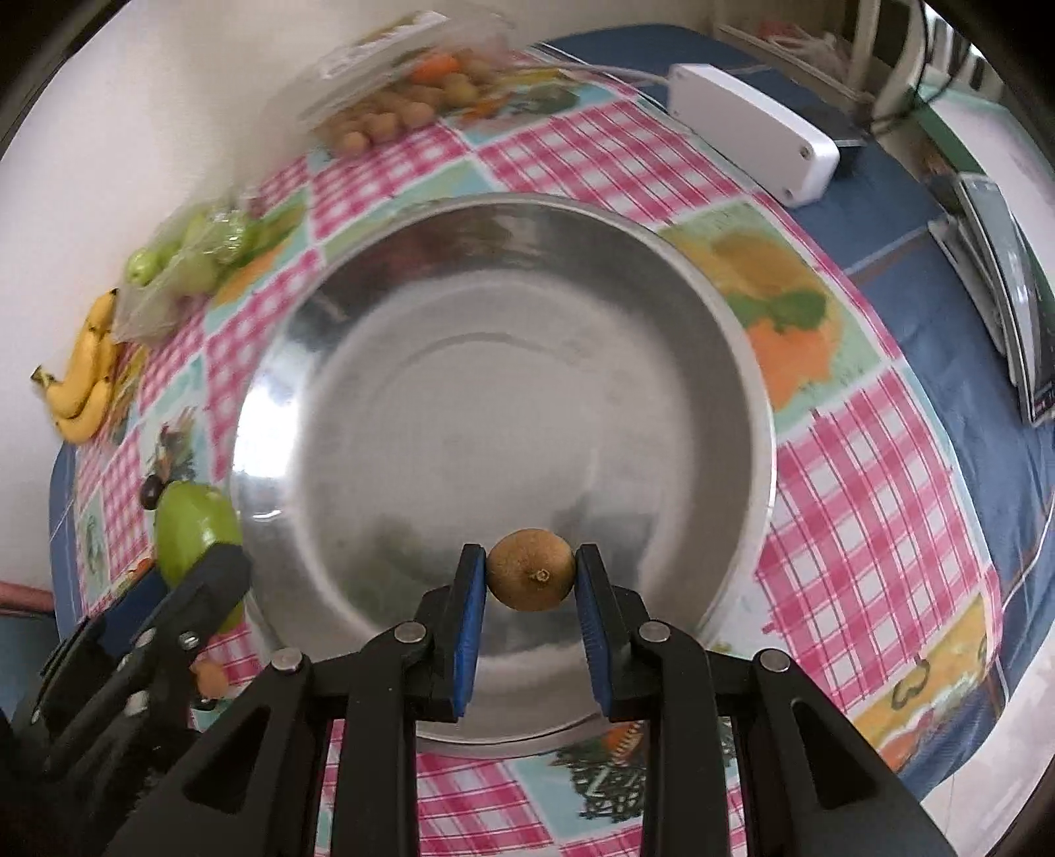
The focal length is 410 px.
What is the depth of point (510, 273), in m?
0.169
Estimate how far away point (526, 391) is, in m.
0.167
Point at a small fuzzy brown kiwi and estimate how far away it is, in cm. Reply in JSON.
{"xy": [531, 581], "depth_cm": 10.6}
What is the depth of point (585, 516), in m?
0.150
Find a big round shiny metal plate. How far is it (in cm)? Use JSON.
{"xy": [724, 316], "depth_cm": 12.3}
